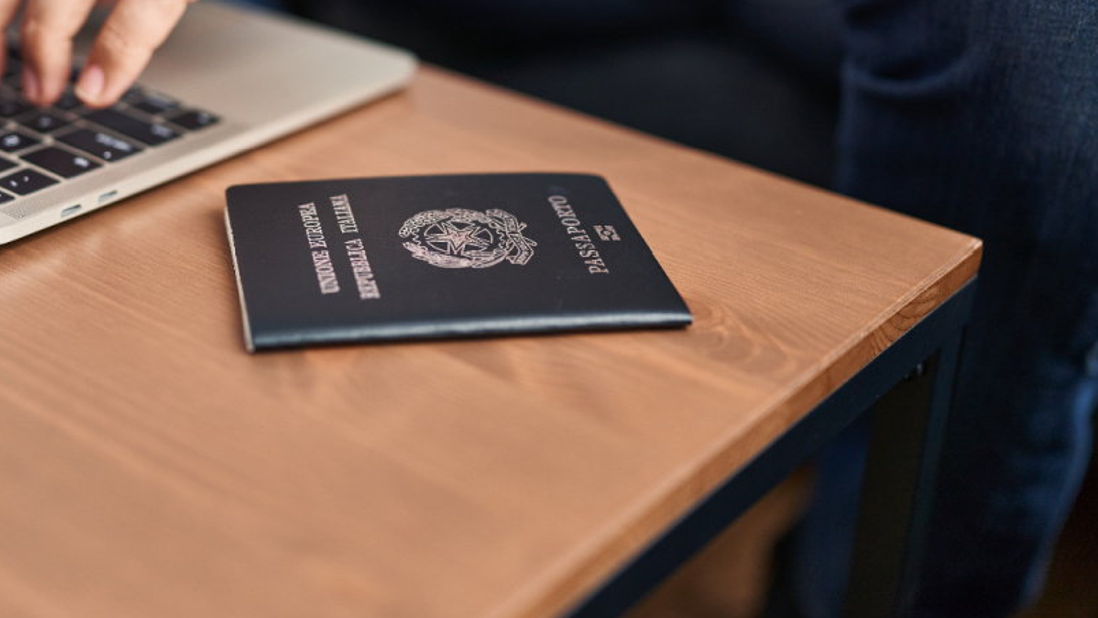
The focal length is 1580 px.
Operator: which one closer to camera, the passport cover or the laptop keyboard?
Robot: The passport cover is the nearer one.
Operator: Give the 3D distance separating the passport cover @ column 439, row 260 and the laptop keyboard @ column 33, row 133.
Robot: roughly 154 mm
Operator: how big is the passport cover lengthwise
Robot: It measures roughly 118 mm.
